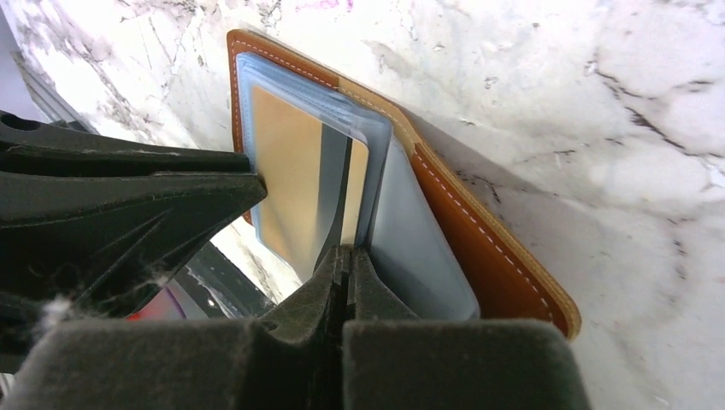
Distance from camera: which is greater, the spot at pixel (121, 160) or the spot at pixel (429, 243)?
the spot at pixel (121, 160)
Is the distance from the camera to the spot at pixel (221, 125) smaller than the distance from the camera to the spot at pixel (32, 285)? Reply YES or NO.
NO
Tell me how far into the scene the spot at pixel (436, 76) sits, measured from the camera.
roughly 102 millimetres
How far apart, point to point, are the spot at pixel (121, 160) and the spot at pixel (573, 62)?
roughly 145 millimetres
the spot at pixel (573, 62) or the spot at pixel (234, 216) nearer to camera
the spot at pixel (573, 62)
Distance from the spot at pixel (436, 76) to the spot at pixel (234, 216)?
roughly 103 millimetres
